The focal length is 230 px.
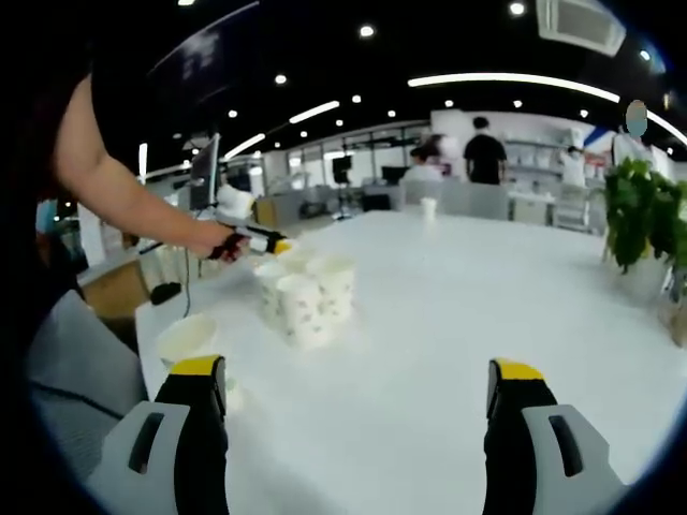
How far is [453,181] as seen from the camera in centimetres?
100.4

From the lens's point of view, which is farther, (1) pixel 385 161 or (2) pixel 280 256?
(1) pixel 385 161

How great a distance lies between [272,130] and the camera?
14.561 feet

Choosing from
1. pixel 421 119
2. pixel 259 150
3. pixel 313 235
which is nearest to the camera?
pixel 313 235

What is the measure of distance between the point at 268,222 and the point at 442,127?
14.398ft

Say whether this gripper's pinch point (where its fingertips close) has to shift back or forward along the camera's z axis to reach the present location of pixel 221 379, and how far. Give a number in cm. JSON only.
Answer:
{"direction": "back", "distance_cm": 4.2}

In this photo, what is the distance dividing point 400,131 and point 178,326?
5.685 metres

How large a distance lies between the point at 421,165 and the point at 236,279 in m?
2.295

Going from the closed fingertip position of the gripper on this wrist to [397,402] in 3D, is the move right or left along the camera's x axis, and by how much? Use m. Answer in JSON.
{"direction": "right", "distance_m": 0.030}

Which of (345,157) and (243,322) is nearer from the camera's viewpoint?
(243,322)

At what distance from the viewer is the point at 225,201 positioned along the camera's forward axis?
0.362 metres

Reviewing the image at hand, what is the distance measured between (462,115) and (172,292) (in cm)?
522.3

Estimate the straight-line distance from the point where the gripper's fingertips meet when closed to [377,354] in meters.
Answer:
0.140

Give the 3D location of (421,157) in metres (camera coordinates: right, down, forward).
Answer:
(0.747, -1.163, 2.283)

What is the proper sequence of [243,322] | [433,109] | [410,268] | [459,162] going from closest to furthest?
[243,322] → [410,268] → [459,162] → [433,109]

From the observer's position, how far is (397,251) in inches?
23.54

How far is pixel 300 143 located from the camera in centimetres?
495.6

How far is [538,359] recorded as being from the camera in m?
0.187

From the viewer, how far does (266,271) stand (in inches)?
12.54

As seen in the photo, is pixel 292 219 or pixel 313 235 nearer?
pixel 313 235

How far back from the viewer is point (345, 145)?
16.530 ft

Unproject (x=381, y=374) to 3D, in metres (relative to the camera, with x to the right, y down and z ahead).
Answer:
(0.029, 0.123, 0.223)

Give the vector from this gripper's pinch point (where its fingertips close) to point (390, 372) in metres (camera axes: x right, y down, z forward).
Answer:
(0.028, 0.066, 0.098)

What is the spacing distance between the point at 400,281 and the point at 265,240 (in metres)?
0.267

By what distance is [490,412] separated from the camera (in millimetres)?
68

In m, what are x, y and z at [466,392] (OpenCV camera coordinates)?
(0.112, 0.131, 0.180)

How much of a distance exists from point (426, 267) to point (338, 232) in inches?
18.36
